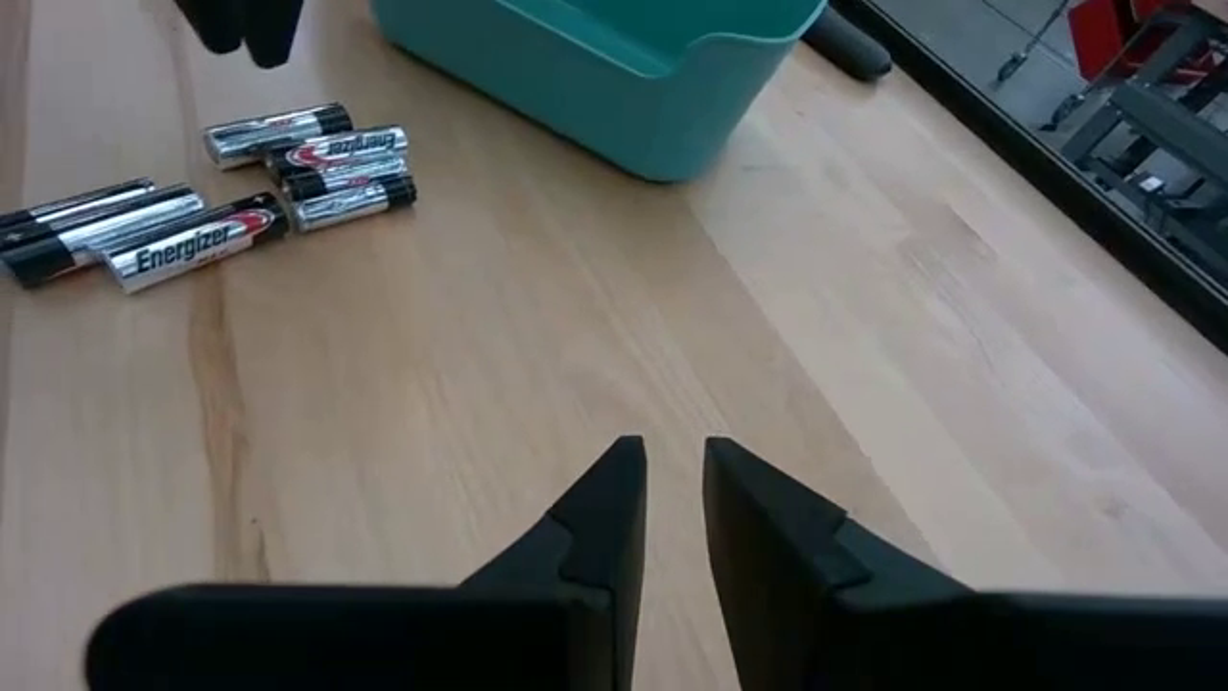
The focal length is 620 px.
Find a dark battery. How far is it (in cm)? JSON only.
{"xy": [380, 142], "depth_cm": 23.2}
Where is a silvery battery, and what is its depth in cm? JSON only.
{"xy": [390, 192], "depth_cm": 22.3}
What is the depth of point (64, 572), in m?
0.13
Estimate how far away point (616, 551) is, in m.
0.07
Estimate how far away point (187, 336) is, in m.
0.17
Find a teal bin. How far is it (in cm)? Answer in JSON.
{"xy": [637, 75], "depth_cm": 24.4}
